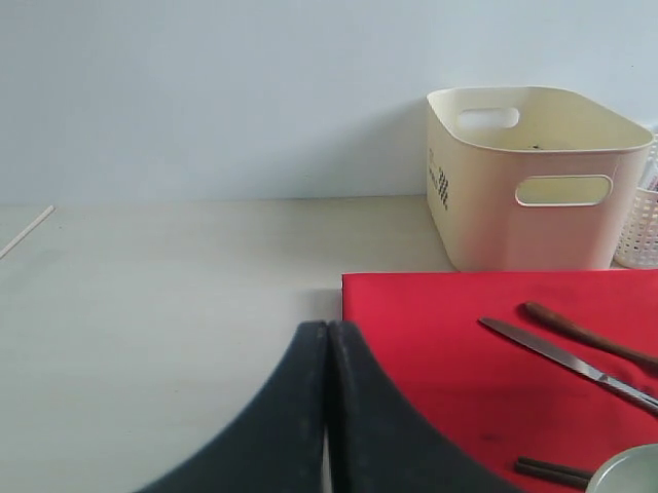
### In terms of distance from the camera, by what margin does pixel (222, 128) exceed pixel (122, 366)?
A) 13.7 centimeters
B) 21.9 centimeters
B)

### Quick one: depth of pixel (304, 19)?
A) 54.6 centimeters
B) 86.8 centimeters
A)

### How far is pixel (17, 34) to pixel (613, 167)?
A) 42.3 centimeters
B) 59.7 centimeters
B)

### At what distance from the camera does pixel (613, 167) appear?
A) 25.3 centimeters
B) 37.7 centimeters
B)

